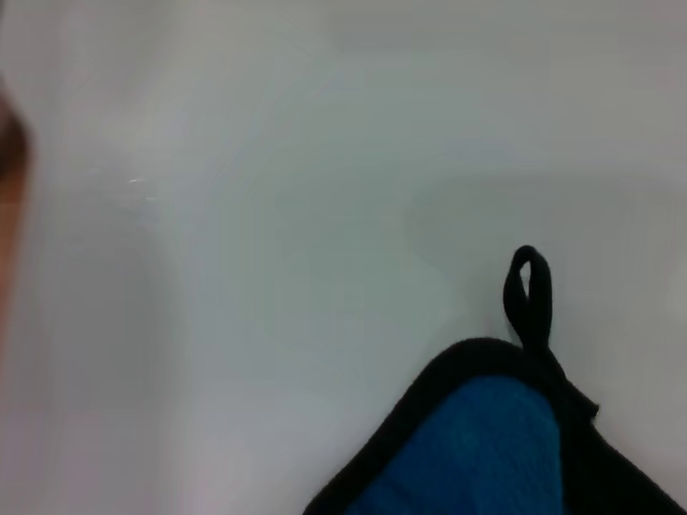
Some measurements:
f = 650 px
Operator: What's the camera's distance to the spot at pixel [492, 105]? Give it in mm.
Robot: Approx. 252mm.
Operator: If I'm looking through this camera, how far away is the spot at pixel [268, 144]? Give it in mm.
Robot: Approx. 251mm.
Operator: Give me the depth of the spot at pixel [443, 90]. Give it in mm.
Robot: Approx. 256mm.
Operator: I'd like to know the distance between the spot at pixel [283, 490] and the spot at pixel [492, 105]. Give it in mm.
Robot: Approx. 159mm.
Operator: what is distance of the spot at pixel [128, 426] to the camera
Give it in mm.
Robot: Approx. 218mm.
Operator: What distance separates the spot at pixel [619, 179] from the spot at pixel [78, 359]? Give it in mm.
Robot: Approx. 203mm.
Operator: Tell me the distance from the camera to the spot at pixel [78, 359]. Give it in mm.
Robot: Approx. 227mm.
